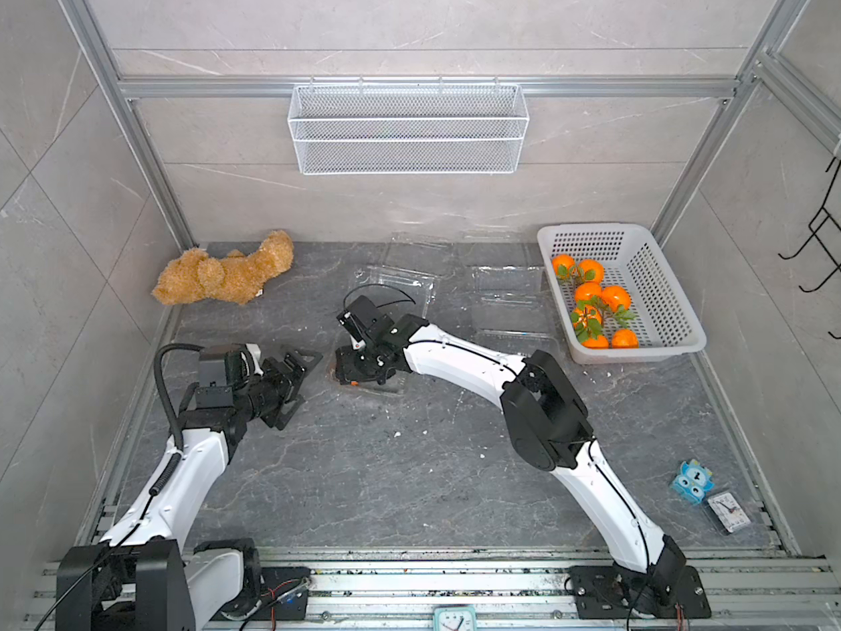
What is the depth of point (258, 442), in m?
0.91
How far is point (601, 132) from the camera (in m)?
1.03
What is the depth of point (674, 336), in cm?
100.0
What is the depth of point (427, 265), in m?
1.19
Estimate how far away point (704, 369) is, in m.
1.06
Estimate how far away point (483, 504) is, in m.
0.84
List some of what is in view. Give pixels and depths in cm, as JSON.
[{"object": "orange in far container", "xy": [621, 338], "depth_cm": 98.4}, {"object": "white plastic basket", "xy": [616, 295], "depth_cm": 104.8}, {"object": "small white square clock", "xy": [720, 502], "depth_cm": 81.9}, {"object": "brown teddy bear", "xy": [197, 274], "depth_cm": 98.8}]
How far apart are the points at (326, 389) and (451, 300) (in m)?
0.35
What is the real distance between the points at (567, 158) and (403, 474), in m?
0.75
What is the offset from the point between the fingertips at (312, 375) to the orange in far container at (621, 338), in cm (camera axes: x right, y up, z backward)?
60.2, 5.3, -12.3
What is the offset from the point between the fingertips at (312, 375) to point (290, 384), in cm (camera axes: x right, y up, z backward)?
-1.5, 0.7, 11.1
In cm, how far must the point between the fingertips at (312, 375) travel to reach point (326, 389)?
12.4
